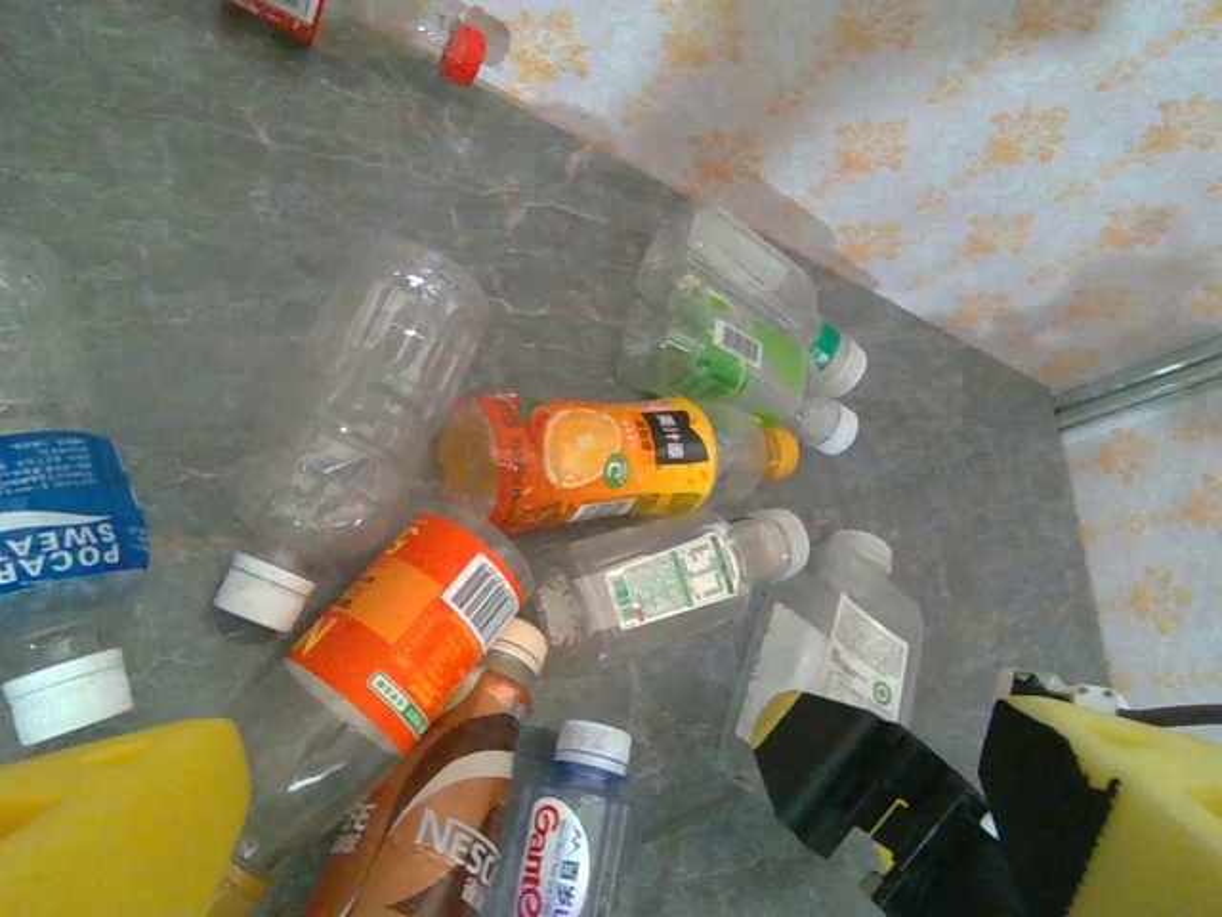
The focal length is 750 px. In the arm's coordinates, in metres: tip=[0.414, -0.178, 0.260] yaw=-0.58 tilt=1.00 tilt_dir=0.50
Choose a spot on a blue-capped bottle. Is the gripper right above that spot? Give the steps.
Blue-capped bottle: at (562, 822)
Spot straight below the gripper: (264, 757)
Offset right in the picture ≈ 0.111 m
Offset up in the picture ≈ -0.024 m
Picture right, in the arm's axes = (cos(yaw), sin(yaw)) = (cos(-0.58), sin(-0.58)) = (0.836, -0.548)
Picture up, in the arm's axes = (-sin(yaw), cos(yaw)) = (0.548, 0.836)
Move = offset right × picture right + offset up × picture up = 0.111 × (0.836, -0.548) + (-0.024) × (0.548, 0.836) = (0.080, -0.081) m
New position = tip + move = (0.414, -0.178) + (0.080, -0.081) = (0.494, -0.259) m
Distance to move = √(0.080² + (-0.081)²) = 0.114 m
Lined up (within 0.02 m)? 0.114 ≥ 0.02, so no
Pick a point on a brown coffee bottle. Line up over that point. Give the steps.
Brown coffee bottle: at (411, 822)
Spot straight below the gripper: (264, 757)
Offset right in the picture ≈ 0.049 m
Offset up in the picture ≈ -0.020 m
Picture right, in the arm's axes = (cos(yaw), sin(yaw)) = (cos(-0.58), sin(-0.58)) = (0.836, -0.548)
Picture up, in the arm's axes = (-sin(yaw), cos(yaw)) = (0.548, 0.836)
Move = offset right × picture right + offset up × picture up = 0.049 × (0.836, -0.548) + (-0.020) × (0.548, 0.836) = (0.030, -0.044) m
New position = tip + move = (0.414, -0.178) + (0.030, -0.044) = (0.444, -0.222) m
Distance to move = √(0.030² + (-0.044)²) = 0.053 m
Lined up to begin with (within 0.02 m)? 0.053 ≥ 0.02, so no
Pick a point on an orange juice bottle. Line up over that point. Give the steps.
Orange juice bottle: at (602, 459)
Spot straight below the gripper: (264, 757)
Offset right in the picture ≈ 0.122 m
Offset up in the picture ≈ 0.127 m
Picture right, in the arm's axes = (cos(yaw), sin(yaw)) = (cos(-0.58), sin(-0.58)) = (0.836, -0.548)
Picture up, in the arm's axes = (-sin(yaw), cos(yaw)) = (0.548, 0.836)
Move = offset right × picture right + offset up × picture up = 0.122 × (0.836, -0.548) + 0.127 × (0.548, 0.836) = (0.172, 0.039) m
New position = tip + move = (0.414, -0.178) + (0.172, 0.039) = (0.586, -0.139) m
Distance to move = √(0.172² + 0.039²) = 0.176 m
Lined up to begin with (within 0.02 m)? 0.176 ≥ 0.02, so no
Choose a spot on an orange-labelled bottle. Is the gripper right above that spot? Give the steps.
Orange-labelled bottle: at (401, 621)
Spot straight below the gripper: (264, 757)
Offset right in the picture ≈ 0.036 m
Offset up in the picture ≈ 0.046 m
Picture right, in the arm's axes = (cos(yaw), sin(yaw)) = (cos(-0.58), sin(-0.58)) = (0.836, -0.548)
Picture up, in the arm's axes = (-sin(yaw), cos(yaw)) = (0.548, 0.836)
Move = offset right × picture right + offset up × picture up = 0.036 × (0.836, -0.548) + 0.046 × (0.548, 0.836) = (0.055, 0.019) m
New position = tip + move = (0.414, -0.178) + (0.055, 0.019) = (0.469, -0.159) m
Distance to move = √(0.055² + 0.019²) = 0.058 m
Lined up (within 0.02 m)? 0.058 ≥ 0.02, so no
